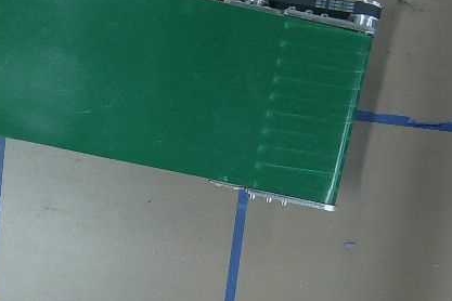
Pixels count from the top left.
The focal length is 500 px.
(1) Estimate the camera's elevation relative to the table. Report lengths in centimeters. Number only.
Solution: 50.0
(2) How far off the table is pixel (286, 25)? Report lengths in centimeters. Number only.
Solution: 7.0
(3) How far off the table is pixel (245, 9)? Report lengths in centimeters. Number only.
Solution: 7.0
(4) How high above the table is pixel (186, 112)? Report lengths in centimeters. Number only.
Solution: 7.1
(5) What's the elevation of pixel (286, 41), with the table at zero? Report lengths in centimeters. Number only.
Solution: 7.0
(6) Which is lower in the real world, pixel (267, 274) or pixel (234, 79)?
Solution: pixel (267, 274)
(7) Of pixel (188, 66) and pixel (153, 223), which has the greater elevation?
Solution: pixel (188, 66)
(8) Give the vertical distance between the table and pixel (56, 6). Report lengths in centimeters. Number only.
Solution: 6.9
